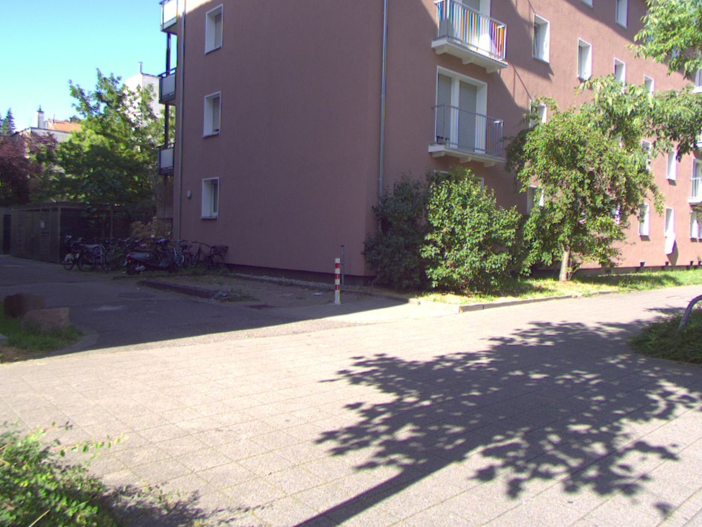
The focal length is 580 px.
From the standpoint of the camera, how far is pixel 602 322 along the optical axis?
10.5 meters

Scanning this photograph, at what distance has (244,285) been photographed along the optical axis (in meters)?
14.9

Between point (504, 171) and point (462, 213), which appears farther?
point (504, 171)

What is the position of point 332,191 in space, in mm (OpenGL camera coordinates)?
(-503, 1834, -15158)

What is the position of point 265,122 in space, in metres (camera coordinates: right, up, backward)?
(-2.58, 4.11, -17.27)

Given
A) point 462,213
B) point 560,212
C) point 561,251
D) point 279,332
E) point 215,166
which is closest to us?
point 279,332

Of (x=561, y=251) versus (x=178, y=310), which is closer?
(x=178, y=310)

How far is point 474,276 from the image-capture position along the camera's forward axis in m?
13.5

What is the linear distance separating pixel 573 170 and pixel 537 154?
102 cm

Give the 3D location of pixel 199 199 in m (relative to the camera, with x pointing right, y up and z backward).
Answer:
(-5.36, 2.17, -20.16)

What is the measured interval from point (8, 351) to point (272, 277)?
10623 mm

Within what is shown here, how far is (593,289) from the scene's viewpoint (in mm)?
15705

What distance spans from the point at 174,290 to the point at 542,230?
10754 mm

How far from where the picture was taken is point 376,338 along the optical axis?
27.3ft

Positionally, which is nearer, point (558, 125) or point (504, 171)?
point (558, 125)

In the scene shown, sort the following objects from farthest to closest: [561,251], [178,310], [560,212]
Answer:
[561,251] > [560,212] > [178,310]

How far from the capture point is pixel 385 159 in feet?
48.0

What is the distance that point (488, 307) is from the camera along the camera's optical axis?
478 inches

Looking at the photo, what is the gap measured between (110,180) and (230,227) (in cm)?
760

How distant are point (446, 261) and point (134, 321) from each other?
718 centimetres

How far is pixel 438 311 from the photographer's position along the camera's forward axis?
37.0ft

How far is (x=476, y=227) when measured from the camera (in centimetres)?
1276

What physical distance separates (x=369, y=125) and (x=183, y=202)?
956 cm
